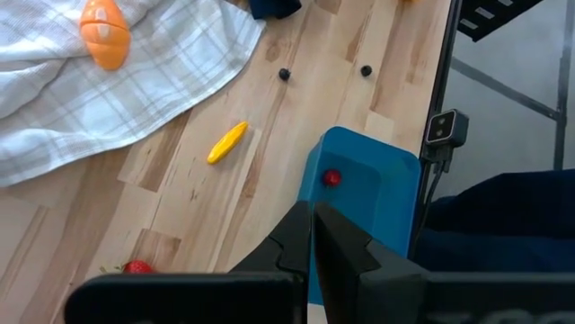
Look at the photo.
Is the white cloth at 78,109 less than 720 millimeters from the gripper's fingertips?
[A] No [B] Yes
B
